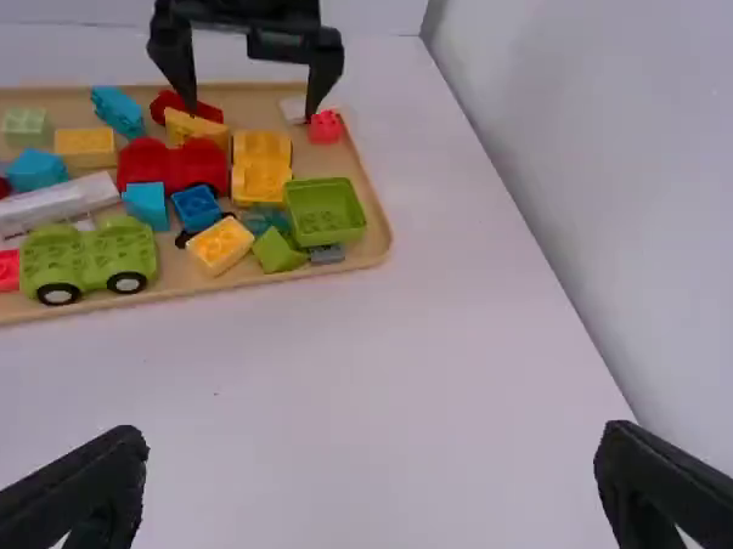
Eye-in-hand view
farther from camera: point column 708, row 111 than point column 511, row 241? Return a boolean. false
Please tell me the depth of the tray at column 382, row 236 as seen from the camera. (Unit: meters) 0.474 m, roughly.
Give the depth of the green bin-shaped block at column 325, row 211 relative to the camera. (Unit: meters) Approximately 0.440 m.
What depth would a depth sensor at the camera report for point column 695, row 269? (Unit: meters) 0.380 m.
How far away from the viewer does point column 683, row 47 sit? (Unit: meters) 0.367 m or so.
